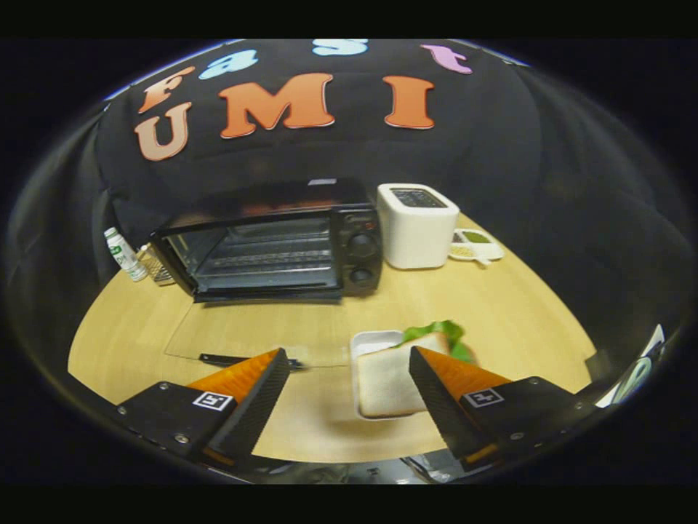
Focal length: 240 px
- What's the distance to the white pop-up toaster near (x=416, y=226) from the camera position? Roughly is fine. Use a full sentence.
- Looking through the camera, the white pop-up toaster near (x=416, y=226) is about 42 cm away.
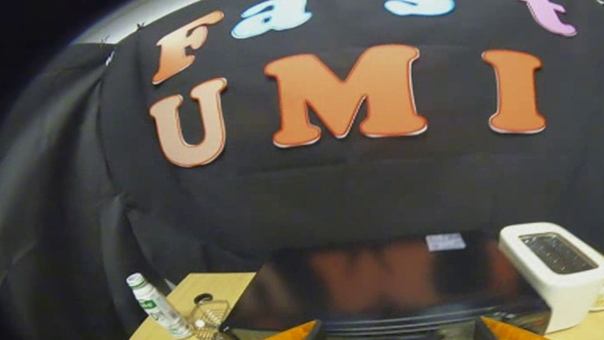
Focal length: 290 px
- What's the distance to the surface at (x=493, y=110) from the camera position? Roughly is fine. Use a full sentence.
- Looking through the camera, the surface at (x=493, y=110) is about 59 cm away.
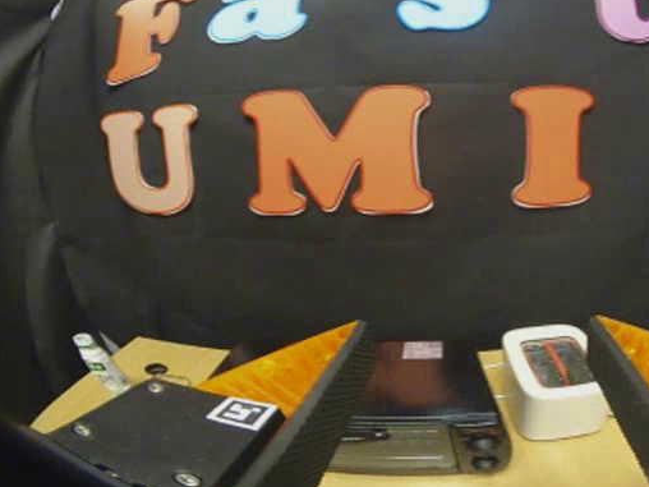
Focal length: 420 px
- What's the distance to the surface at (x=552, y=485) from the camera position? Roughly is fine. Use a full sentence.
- Looking through the camera, the surface at (x=552, y=485) is about 44 cm away.
